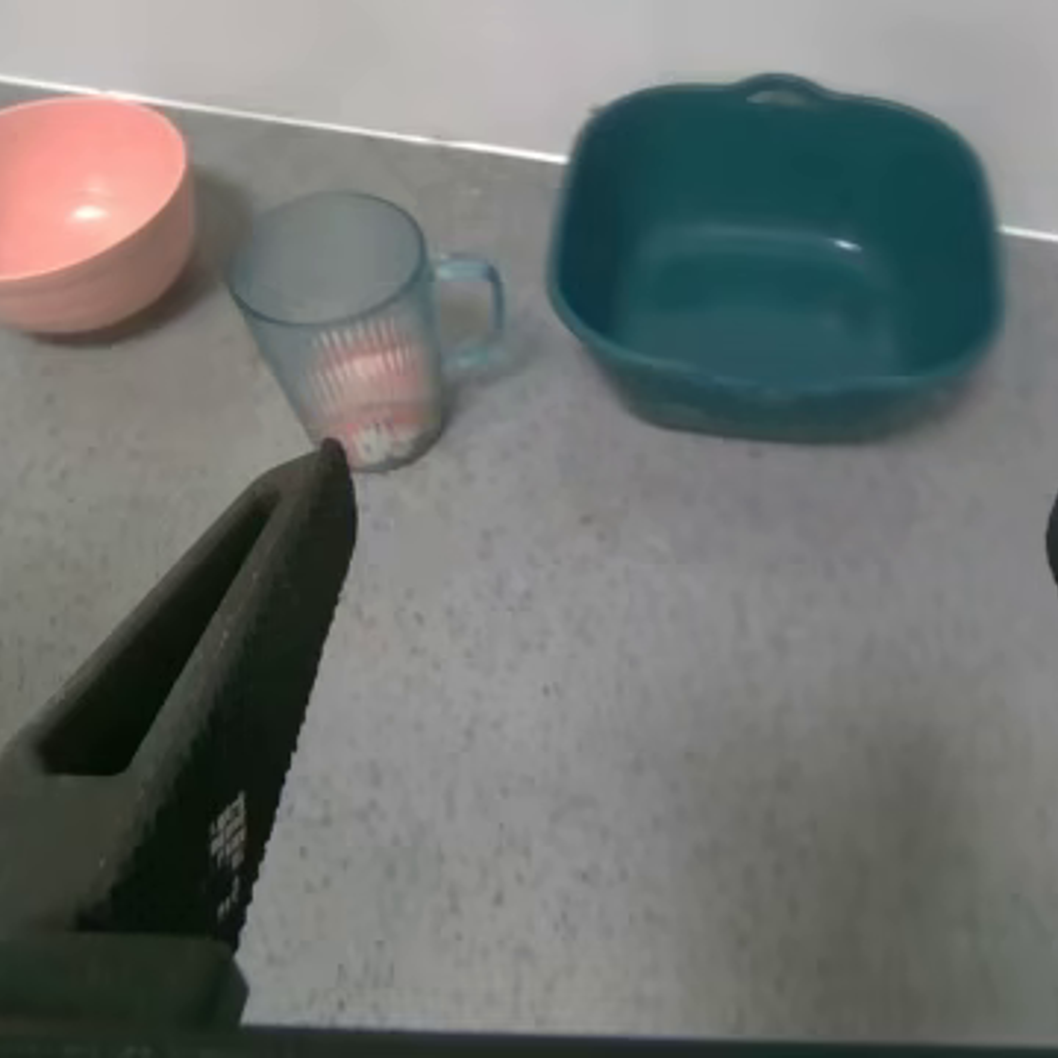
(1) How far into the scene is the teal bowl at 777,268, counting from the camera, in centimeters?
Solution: about 54.9cm
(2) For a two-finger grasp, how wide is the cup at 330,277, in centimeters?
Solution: about 10.7cm
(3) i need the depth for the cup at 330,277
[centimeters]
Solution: about 43.0cm
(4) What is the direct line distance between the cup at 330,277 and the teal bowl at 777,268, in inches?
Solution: about 10.0in
